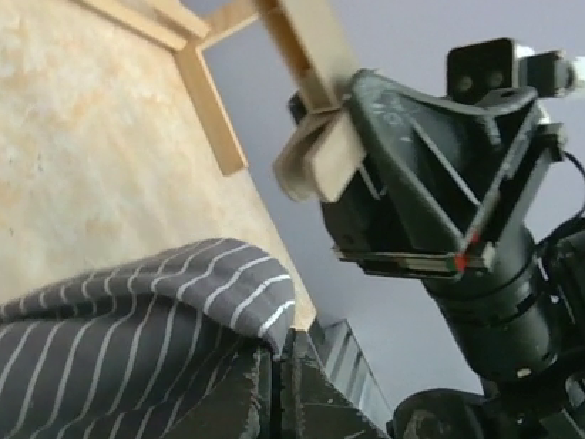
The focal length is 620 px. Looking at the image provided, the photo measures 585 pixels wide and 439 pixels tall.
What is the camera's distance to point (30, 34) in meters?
0.39

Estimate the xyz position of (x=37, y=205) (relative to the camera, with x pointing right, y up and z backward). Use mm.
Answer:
(-135, 7, -323)

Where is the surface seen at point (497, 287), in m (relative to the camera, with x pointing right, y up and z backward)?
(0.098, -0.033, -0.295)

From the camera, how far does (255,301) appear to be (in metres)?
0.12

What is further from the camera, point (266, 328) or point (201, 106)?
point (201, 106)

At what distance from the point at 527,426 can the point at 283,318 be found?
27.1 cm

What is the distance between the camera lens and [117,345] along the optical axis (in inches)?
5.36

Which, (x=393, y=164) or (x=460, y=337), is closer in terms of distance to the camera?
(x=393, y=164)

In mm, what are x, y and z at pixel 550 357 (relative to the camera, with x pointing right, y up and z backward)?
(140, -75, -331)

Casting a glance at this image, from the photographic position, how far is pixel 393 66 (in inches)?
27.54

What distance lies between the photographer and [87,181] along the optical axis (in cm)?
37.7

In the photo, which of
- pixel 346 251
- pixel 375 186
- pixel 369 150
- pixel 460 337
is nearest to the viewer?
pixel 369 150

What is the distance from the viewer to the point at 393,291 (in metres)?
0.74

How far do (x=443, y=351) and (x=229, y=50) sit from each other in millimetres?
439

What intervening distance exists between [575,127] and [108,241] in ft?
1.73

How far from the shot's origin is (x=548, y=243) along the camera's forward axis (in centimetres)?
33.2

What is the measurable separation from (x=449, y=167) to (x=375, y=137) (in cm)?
4.2

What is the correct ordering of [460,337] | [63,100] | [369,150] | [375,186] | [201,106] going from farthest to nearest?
1. [201,106]
2. [63,100]
3. [460,337]
4. [375,186]
5. [369,150]

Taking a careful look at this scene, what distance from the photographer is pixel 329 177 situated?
216 mm

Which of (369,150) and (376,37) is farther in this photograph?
(376,37)

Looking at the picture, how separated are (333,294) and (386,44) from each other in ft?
0.97

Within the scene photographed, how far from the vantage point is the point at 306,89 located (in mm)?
220

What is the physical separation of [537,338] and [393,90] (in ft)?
0.55
